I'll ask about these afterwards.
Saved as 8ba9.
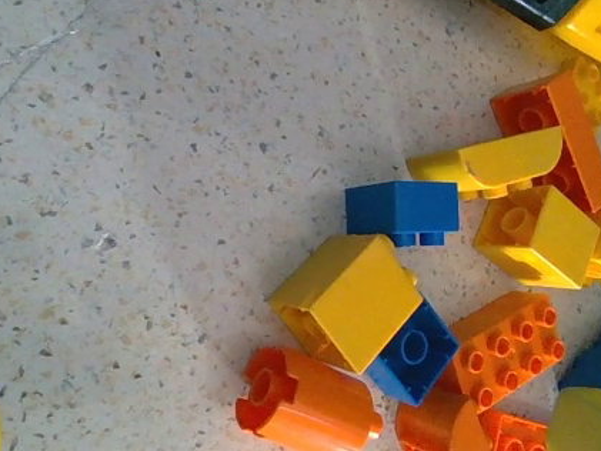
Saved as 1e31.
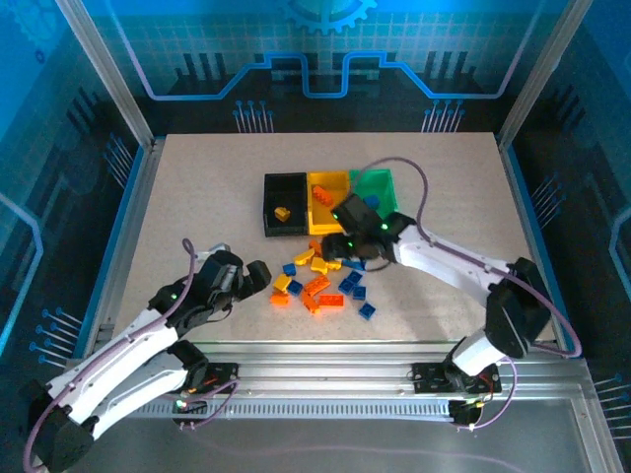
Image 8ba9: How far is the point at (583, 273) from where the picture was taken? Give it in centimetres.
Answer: Roughly 25.5 centimeters.
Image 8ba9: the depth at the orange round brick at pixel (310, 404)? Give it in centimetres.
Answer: Roughly 18.3 centimeters.
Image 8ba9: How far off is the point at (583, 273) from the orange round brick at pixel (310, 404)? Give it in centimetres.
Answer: Roughly 14.6 centimeters.
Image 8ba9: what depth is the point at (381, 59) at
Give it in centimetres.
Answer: Roughly 24.2 centimeters.
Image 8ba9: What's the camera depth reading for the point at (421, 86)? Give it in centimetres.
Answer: Roughly 25.3 centimeters.
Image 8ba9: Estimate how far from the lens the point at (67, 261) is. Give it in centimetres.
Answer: Roughly 17.6 centimeters.
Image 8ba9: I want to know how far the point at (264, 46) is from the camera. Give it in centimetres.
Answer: Roughly 21.4 centimeters.
